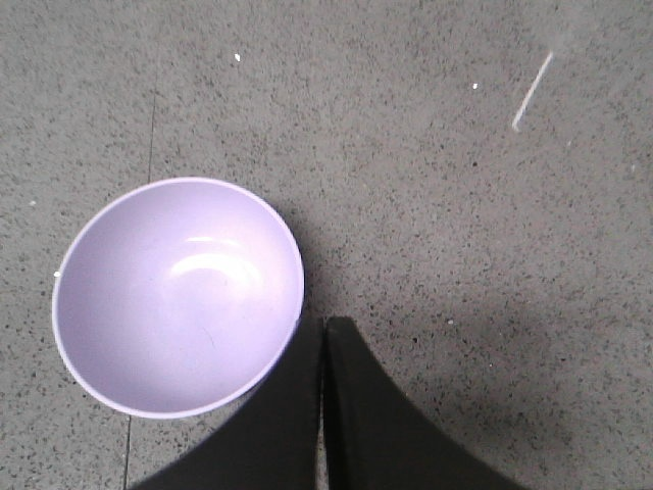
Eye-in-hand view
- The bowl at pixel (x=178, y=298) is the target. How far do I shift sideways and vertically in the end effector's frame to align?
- Go 9.0 centimeters to the left and 8.4 centimeters down.
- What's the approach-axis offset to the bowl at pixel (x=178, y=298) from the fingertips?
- About 18.0 centimeters.
